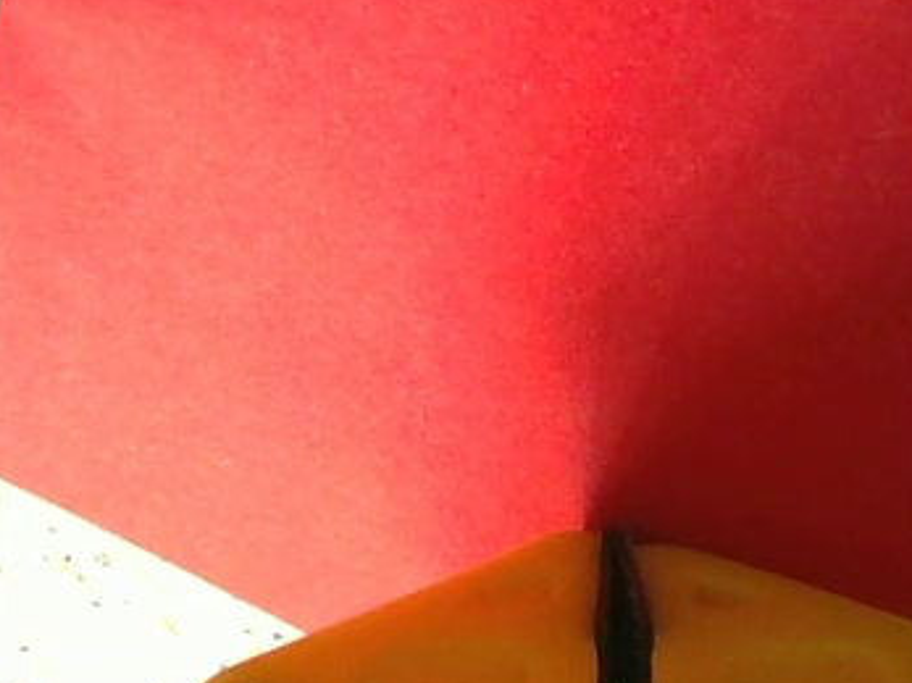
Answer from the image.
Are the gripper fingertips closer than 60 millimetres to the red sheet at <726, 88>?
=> Yes.
